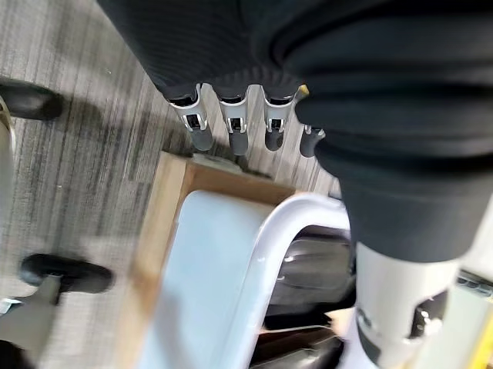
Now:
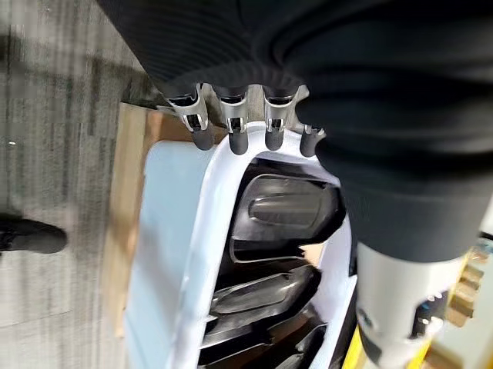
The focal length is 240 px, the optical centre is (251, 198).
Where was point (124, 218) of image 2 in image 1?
[150, 264]
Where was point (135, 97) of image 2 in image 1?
[174, 146]
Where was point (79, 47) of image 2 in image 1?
[132, 103]
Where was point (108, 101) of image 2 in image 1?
[150, 150]
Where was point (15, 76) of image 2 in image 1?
[73, 128]
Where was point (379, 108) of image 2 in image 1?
on the gripper
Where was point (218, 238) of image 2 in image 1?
[256, 315]
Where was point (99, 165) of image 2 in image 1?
[134, 208]
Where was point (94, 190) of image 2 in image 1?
[125, 231]
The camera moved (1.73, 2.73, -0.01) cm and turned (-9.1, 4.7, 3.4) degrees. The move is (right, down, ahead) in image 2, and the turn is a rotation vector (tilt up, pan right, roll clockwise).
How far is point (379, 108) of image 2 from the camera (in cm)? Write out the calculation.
Same point in image 1: it moves with the camera, so can't triangulate
Depth ≈ 4.8 cm
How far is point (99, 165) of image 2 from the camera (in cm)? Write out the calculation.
Same point in image 1: (134, 208)
Lens distortion: small
With the camera's turn undone = (134, 208) rotated by (9.1, -4.7, -3.4) degrees = (108, 177)
Shift in y = 177 − 165 = 12 px
Pixels from centre = 177 − 198 = -21 px
Depth = (focal length × move down − pixels from centre × move ahead) / shift = (240 × 2.73 − (-21) × (-0.01)) / 12 = (655.2 − 0.21) / 12 = 654.99 / 12 = 54.6 cm
